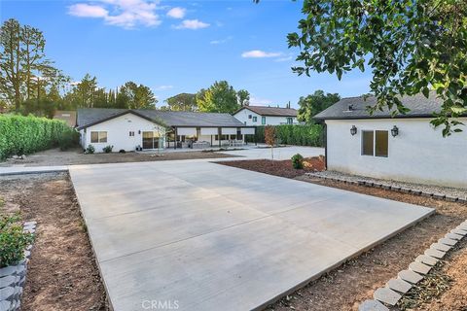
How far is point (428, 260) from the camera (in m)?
3.793
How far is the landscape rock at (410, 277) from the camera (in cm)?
335.2
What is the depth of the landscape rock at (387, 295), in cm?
296.7
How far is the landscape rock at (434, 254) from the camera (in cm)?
399.8
